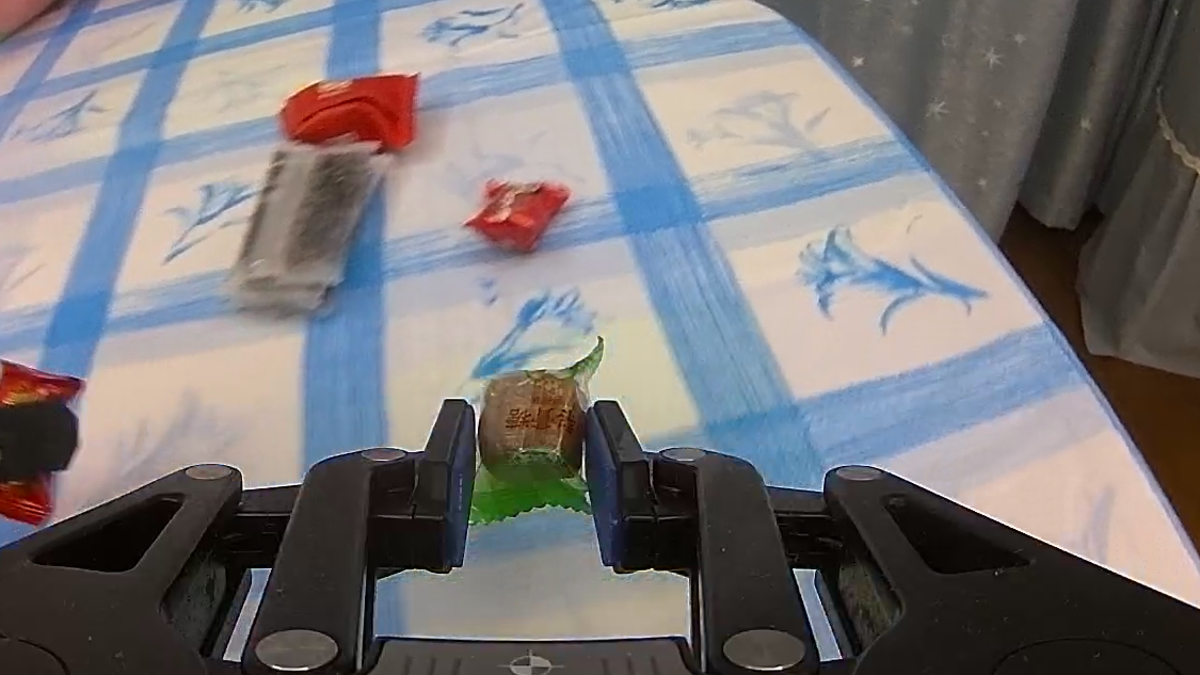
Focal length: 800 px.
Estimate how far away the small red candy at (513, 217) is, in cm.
28.8
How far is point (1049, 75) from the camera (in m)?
0.939
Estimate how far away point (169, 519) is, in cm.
8.1
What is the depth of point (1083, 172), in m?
1.131
